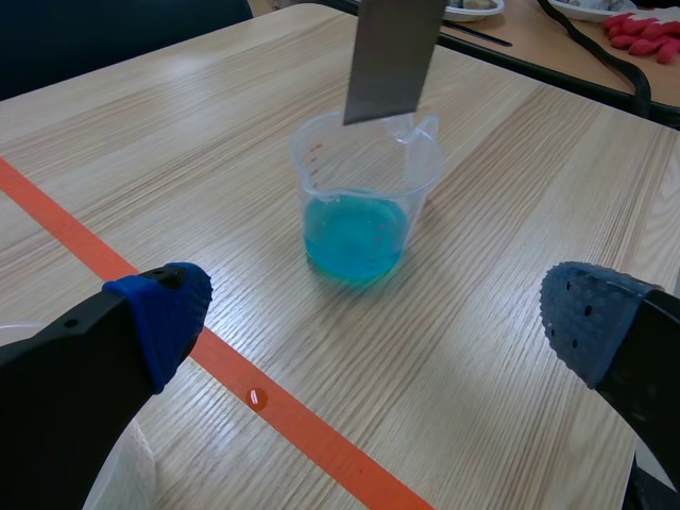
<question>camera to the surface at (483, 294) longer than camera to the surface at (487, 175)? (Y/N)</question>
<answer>N</answer>
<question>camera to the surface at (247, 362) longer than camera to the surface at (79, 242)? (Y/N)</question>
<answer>N</answer>
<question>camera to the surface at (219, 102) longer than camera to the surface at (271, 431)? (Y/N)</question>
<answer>Y</answer>
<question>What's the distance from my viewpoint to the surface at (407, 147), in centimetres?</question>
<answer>28.6 cm, roughly.</answer>
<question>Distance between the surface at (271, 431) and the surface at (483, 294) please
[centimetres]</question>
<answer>About 17.2 cm apart.</answer>
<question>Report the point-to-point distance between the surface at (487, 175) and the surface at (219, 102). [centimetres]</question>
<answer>roughly 28.7 cm</answer>
